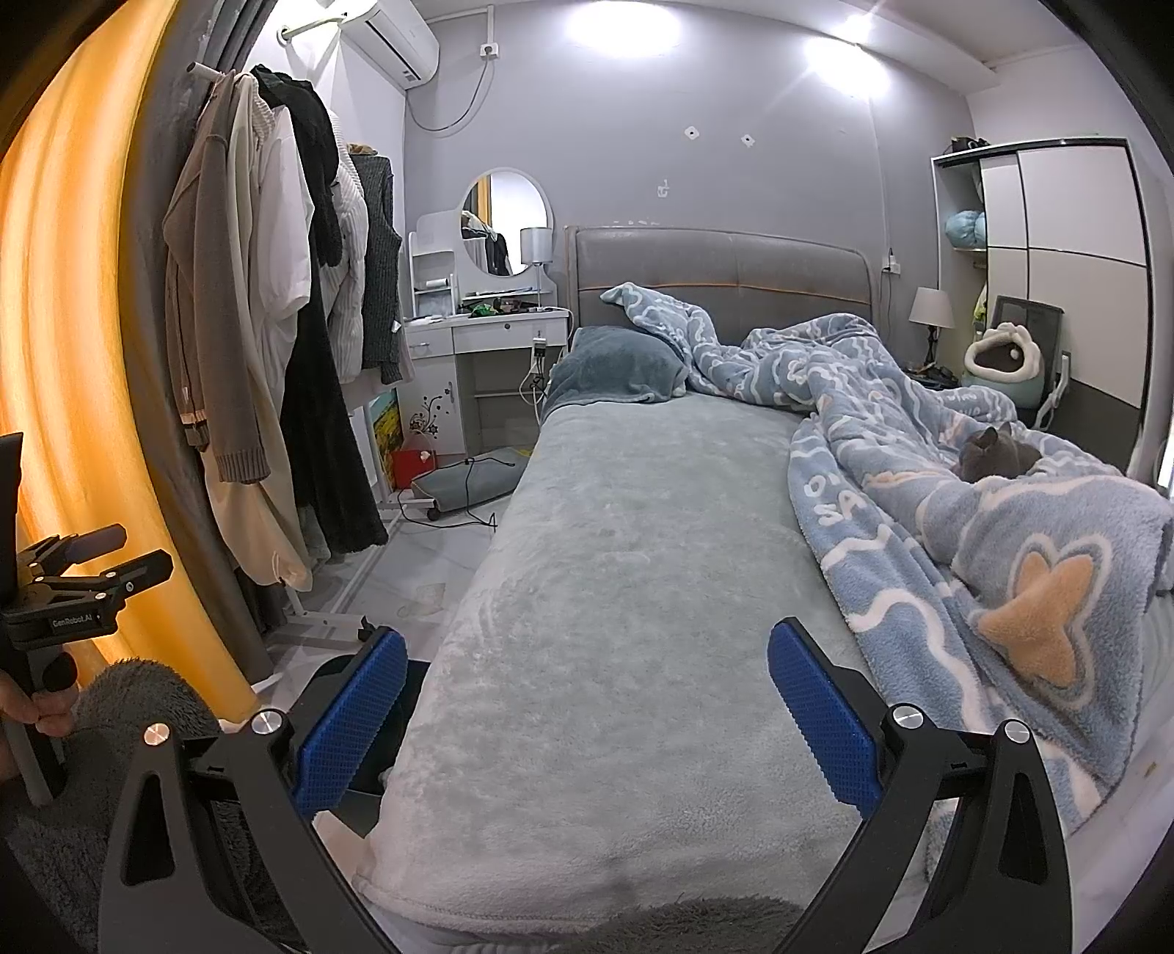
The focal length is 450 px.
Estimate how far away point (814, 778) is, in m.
0.219
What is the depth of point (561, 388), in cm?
128.1
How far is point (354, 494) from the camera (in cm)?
79.5
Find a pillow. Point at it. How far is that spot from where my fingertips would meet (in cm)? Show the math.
Where the fingertips would meet: pixel (590, 618), depth ≈ 12.9 cm
Pillow: pixel (625, 365), depth ≈ 125.0 cm
Forward = object depth - fingertip depth = 125.0 - 12.9 = 112.1 cm
Right of the fingertips ≈ 10.9 cm
Down from the fingertips ≈ -40.3 cm
Distance = √(forward² + right² + down²) = √(112.1² + 10.9² + (-40.3)²) = 119.6 cm
